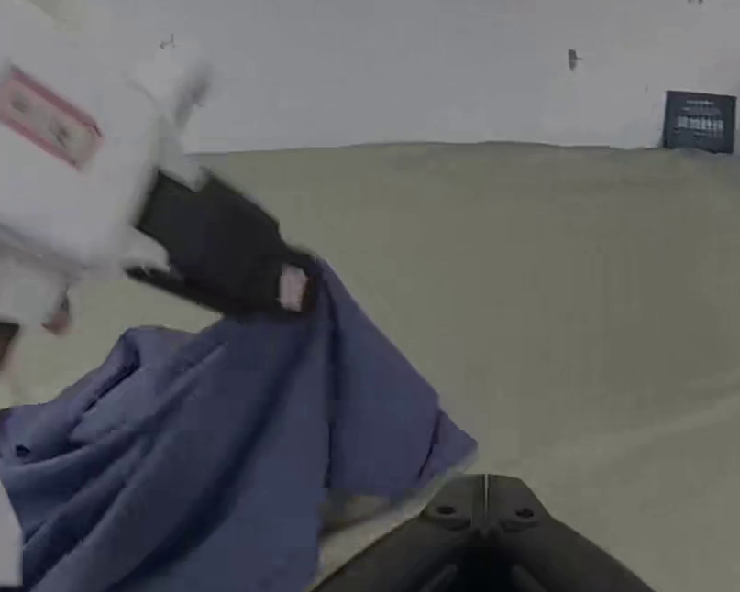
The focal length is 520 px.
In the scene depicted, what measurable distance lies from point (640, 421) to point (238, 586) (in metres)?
0.305

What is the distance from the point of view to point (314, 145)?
3.977ft

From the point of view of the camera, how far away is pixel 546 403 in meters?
0.388

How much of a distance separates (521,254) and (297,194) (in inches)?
16.23

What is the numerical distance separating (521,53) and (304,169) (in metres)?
0.516

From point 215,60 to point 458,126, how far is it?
0.612 metres

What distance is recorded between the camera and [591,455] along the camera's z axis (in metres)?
0.338

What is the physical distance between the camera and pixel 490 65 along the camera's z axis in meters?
1.021

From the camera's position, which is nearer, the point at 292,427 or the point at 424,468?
the point at 292,427

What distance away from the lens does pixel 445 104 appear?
1.089 metres

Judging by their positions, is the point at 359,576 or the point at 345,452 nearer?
the point at 359,576

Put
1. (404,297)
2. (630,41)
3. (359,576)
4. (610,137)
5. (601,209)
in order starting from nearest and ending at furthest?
1. (359,576)
2. (404,297)
3. (601,209)
4. (630,41)
5. (610,137)

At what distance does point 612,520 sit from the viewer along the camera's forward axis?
293 millimetres

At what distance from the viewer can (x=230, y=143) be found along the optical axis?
49.54 inches

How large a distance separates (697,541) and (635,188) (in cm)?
61.9

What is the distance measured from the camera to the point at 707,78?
35.51 inches

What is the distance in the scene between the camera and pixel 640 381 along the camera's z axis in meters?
0.389

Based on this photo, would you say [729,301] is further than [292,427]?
Yes

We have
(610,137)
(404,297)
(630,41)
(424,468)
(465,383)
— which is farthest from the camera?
(610,137)

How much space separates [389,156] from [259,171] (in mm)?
260

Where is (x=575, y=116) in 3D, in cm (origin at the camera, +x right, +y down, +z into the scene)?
(43.9, -39.4, 102.9)

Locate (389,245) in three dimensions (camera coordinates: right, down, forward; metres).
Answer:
(0.023, -0.064, 0.655)

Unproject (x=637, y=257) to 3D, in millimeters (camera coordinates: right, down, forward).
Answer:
(312, -42, 554)
